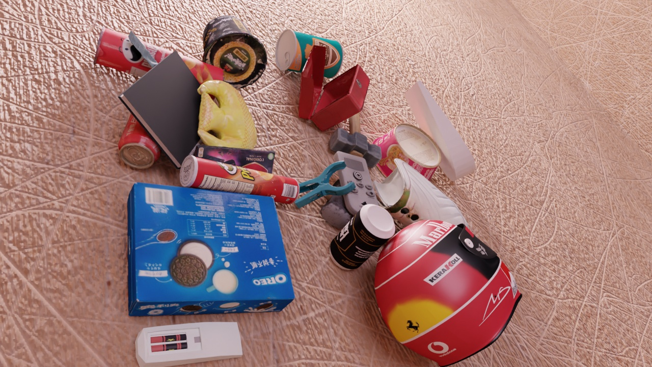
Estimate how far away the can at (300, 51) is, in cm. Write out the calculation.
Edge pixels: (275, 47), (341, 63)
True span: about 17.3 cm
Span in pixels = sqrt((341 - 275)^2 + (63 - 47)^2) = 68 px
Focal length: about 470 px
Depth = focal length * true span / span in pixels = 470 * 17.3 / 68 = 119.6 cm
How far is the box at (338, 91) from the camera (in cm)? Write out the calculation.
Edge pixels: (353, 66), (326, 130)
True span: about 16.2 cm
Span in pixels = sqrt((353 - 326)^2 + (130 - 66)^2) = 69 px
Depth = focal length * true span / span in pixels = 470 * 16.2 / 69 = 110.3 cm
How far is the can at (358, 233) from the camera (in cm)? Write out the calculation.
Edge pixels: (335, 263), (387, 211)
True span: about 13.3 cm
Span in pixels = sqrt((387 - 335)^2 + (263 - 211)^2) = 74 px
Depth = focal length * true span / span in pixels = 470 * 13.3 / 74 = 84.5 cm
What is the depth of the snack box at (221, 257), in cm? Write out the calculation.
Edge pixels: (127, 250), (285, 250)
True span: about 24.4 cm
Span in pixels = 285 - 127 = 158 px
Depth = focal length * true span / span in pixels = 470 * 24.4 / 158 = 72.6 cm
